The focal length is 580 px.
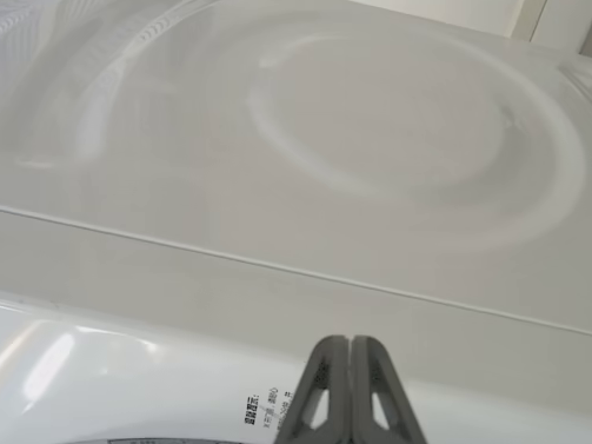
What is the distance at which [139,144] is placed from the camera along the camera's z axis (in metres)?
0.31

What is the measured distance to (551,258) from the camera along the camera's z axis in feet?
0.88

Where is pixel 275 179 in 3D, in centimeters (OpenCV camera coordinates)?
(-0.9, -2.0, 29.1)

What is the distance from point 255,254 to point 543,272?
13.1 cm

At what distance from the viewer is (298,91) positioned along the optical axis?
1.180 feet

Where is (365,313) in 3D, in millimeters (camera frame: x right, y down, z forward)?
(28, 37, 228)

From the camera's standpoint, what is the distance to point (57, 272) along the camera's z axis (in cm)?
23.9

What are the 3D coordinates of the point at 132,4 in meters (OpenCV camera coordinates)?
(-0.117, -0.156, 0.437)

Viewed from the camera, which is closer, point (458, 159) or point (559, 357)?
point (559, 357)

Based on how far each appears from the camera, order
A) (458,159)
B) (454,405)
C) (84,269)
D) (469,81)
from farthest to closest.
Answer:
1. (469,81)
2. (458,159)
3. (84,269)
4. (454,405)

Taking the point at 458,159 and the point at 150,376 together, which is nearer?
the point at 150,376

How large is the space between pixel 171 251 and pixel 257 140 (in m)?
0.09

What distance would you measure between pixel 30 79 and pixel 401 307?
10.00 inches

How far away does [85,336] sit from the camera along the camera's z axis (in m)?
0.23

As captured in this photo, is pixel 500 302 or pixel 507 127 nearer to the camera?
pixel 500 302

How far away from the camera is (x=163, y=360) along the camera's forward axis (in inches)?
8.77

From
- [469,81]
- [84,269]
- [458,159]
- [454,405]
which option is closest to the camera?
[454,405]

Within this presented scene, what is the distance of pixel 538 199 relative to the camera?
0.30 metres

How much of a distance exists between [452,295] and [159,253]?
0.12m

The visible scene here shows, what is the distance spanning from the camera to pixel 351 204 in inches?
11.05

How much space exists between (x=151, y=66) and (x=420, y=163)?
17.7 centimetres

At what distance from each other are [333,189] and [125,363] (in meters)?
0.13

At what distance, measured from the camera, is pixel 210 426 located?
0.793 ft
